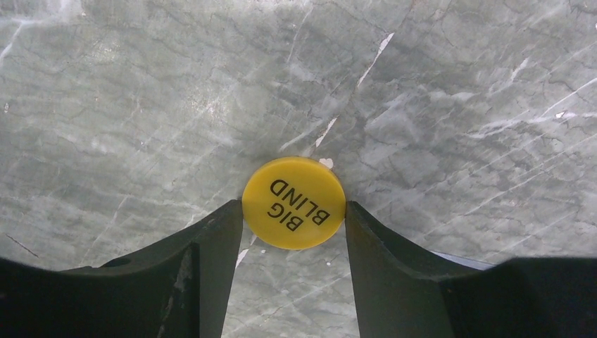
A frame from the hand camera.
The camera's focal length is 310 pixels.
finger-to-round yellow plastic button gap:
11 mm
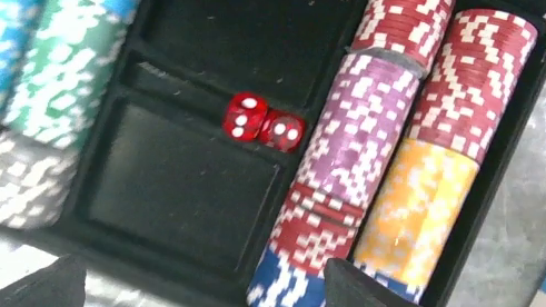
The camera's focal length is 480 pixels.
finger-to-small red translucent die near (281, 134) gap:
117 mm
